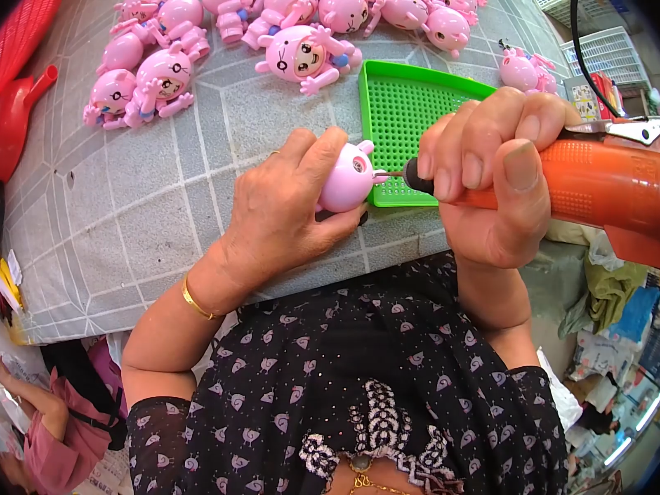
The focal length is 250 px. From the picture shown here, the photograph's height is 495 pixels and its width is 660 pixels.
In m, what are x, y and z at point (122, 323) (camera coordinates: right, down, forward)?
(-0.270, 0.100, 0.237)

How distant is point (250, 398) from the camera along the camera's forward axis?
15.1cm

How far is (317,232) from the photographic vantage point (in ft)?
0.643

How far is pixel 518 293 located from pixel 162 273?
379 mm

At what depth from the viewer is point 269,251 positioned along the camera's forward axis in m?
0.181

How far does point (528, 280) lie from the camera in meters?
0.474

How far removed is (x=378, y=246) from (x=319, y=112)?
151mm

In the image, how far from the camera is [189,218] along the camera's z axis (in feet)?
0.762

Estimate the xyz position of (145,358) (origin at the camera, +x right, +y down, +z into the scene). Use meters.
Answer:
(-0.188, 0.115, 0.192)

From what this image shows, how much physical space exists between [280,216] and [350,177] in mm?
62

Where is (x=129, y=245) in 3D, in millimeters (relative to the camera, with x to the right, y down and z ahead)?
(-232, -3, 226)

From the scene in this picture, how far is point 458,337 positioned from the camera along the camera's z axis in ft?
0.614

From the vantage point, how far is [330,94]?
225 millimetres

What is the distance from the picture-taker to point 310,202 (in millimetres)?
173

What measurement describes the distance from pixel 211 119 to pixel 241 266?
15.6 cm

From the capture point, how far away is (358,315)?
9.27 inches
